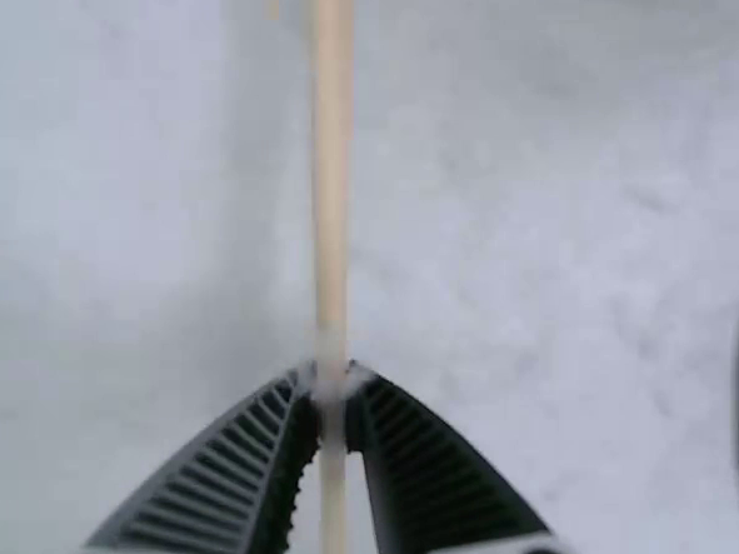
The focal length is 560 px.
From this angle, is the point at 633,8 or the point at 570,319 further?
the point at 570,319

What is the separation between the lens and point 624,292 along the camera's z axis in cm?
14.8

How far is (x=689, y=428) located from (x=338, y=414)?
0.115 m

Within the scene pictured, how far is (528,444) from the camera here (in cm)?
17.0

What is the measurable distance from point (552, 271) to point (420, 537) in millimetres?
81

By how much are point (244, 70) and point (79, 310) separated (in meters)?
0.073

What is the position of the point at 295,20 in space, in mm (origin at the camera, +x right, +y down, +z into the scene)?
(-15, -52, 115)

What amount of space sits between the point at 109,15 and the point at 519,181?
94 millimetres

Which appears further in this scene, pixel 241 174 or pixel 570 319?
pixel 570 319

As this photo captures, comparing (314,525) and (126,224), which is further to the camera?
(314,525)

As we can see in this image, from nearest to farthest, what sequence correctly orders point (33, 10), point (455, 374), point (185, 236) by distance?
point (33, 10) → point (185, 236) → point (455, 374)

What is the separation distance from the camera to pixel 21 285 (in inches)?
5.37

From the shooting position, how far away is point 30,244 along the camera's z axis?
132 millimetres

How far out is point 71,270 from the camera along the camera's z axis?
5.34 inches

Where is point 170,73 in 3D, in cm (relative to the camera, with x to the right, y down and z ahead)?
(-4.2, -4.3, 11.8)

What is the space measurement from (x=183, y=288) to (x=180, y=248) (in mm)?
11

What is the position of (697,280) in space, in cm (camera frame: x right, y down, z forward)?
(8.4, 0.1, 14.7)

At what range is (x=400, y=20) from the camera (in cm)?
11.6

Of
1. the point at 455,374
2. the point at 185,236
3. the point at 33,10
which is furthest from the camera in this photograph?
the point at 455,374

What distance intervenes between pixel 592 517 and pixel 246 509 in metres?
0.139

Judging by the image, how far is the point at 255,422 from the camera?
106mm

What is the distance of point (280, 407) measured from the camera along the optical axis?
112 mm

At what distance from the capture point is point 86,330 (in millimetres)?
143
